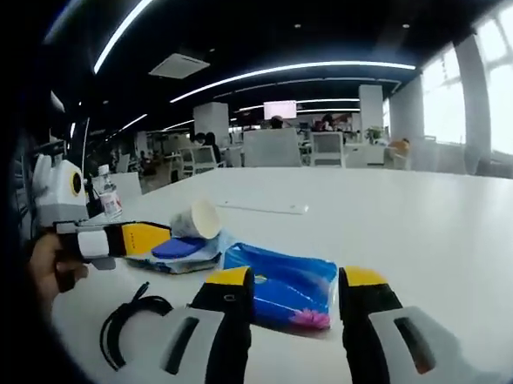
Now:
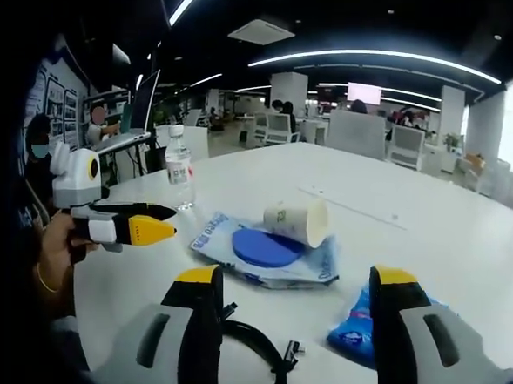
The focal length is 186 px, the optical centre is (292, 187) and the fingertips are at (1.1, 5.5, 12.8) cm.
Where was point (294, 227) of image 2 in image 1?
[187, 224]
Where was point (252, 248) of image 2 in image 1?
[163, 248]
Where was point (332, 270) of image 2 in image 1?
[218, 249]
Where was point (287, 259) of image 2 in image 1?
[187, 249]
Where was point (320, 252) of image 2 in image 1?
[214, 241]
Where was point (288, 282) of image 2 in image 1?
[187, 265]
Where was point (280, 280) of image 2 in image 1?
[180, 264]
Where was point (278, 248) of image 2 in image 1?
[182, 244]
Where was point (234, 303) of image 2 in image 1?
[148, 282]
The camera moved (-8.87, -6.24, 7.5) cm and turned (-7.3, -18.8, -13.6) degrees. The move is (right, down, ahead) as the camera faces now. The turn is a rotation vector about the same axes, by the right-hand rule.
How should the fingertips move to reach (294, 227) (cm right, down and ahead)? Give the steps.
Same point in image 1: (187, 224)
Lens distortion: large, but it mostly cancels out here
Without the rotation = (187, 224) rotated by (7.3, 18.8, 13.6) degrees = (255, 181)
Disparity in y = 181 - 227 = -46 px
Pixels from centre = 181 - 187 = -6 px
Depth = (focal length * move down - pixels from centre * move ahead) / disparity = (186 * (-6.24) - (-6) * 7.5) / (-46) = (-1160.64 - (-45)) / (-46) = -1115.64 / (-46) = 24.3 cm
Right of the camera ≈ 0.3 cm
Down from the camera ≈ 5.4 cm
From the fingertips = (right, down, depth) - fingertips = (0.3, 5.4, 24.3) - (1.1, 5.5, 12.8) = (-0.8, -0.1, 11.5) cm
Would closing now pinch that exact spot? no
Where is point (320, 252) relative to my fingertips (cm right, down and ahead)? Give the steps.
Same point in image 1: (214, 241)
Lens distortion: small
Without the rotation = (214, 241) rotated by (7.3, 18.8, 13.6) degrees = (273, 202)
Disparity in y = 202 - 252 = -50 px
Pixels from centre = 202 - 187 = 15 px
Depth = (focal length * move down - pixels from centre * move ahead) / disparity = (186 * (-6.24) - 15 * 7.5) / (-50) = (-1160.64 - 112.5) / (-50) = -1273.14 / (-50) = 25.5 cm
Right of the camera ≈ 4.1 cm
Down from the camera ≈ 9.3 cm
From the fingertips = (right, down, depth) - fingertips = (4.1, 9.3, 25.5) - (1.1, 5.5, 12.8) = (3.0, 3.8, 12.7) cm
Would closing now pinch that exact spot? no
